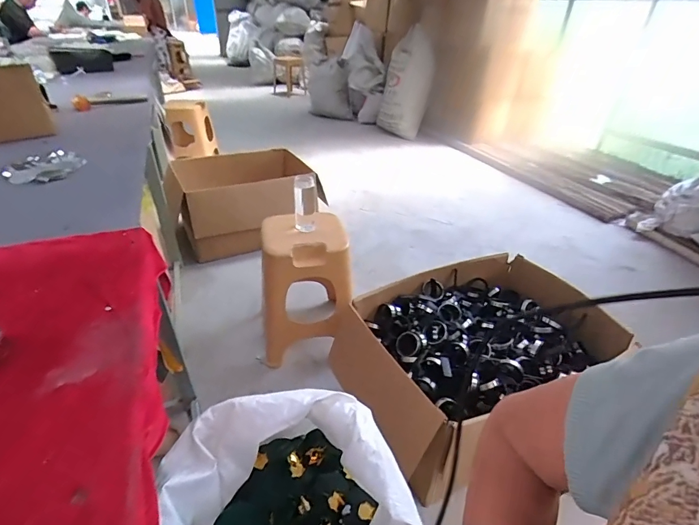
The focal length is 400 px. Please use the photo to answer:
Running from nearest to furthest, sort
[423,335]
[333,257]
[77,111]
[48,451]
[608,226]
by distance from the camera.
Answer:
[48,451]
[423,335]
[333,257]
[77,111]
[608,226]

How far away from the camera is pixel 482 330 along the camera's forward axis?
1237 mm

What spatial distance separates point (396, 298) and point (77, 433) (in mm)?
977

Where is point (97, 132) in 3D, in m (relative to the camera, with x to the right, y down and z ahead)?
(-1.089, -0.561, 1.729)

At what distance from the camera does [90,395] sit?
48.6 cm

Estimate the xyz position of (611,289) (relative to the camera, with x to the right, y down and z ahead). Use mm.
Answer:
(1433, 150, 2192)

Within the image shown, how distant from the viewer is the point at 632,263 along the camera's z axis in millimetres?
2129

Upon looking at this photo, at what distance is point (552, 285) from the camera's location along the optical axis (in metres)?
1.404

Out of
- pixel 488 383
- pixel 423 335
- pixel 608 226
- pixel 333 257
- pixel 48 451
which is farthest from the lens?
pixel 608 226

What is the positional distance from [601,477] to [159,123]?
281.0 cm

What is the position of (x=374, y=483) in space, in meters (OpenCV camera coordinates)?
(0.035, 0.305, 0.552)

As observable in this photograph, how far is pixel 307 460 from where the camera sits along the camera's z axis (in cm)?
72.1

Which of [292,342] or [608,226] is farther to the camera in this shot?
[608,226]

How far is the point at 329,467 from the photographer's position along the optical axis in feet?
2.369

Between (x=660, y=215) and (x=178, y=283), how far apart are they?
2686mm

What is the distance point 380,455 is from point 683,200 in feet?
8.360

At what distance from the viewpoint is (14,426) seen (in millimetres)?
447

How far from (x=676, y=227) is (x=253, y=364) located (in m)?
2.398

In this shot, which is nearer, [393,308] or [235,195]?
[393,308]

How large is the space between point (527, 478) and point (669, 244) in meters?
2.458

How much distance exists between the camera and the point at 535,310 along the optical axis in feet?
4.229

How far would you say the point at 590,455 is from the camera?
0.266 meters

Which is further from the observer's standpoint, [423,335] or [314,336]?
[314,336]
